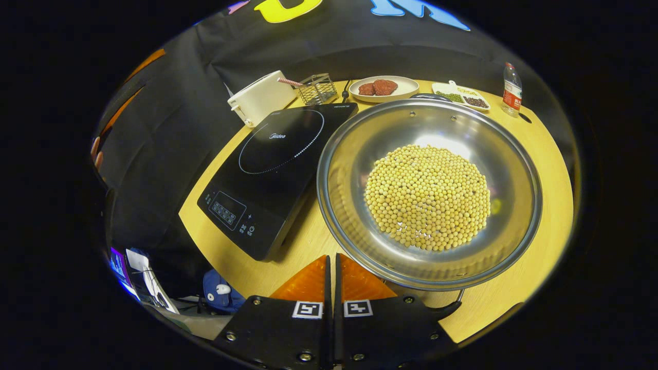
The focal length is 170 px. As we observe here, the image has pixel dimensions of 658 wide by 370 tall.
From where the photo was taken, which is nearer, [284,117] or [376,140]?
[376,140]

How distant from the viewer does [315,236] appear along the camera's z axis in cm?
20.7

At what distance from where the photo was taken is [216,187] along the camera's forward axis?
259 millimetres

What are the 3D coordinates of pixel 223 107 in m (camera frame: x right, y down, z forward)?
(-0.581, -0.505, 0.662)

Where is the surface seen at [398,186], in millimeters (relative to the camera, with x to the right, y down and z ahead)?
(83, -3, 188)

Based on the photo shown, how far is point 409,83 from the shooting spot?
362mm

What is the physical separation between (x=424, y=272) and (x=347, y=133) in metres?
0.19

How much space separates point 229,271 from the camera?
0.20 metres

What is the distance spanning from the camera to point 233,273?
0.647ft

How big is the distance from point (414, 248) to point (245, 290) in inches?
9.13

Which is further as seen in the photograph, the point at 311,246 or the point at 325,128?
the point at 325,128

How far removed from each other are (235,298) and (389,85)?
109.5cm

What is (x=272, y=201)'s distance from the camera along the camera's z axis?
0.20 metres

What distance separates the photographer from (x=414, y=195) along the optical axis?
0.17 metres

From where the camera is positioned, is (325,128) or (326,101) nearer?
(325,128)

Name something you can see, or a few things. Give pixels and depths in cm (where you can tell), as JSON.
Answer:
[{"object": "thin metal handle", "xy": [459, 295]}, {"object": "wooden table", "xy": [550, 154]}, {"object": "white toaster", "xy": [259, 97], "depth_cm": 41.6}, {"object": "bottle", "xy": [511, 87]}, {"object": "small handle", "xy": [430, 95], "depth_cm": 19.8}, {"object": "wire basket", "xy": [316, 88]}]

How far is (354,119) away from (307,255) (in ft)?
0.68

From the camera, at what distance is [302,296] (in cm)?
7.4
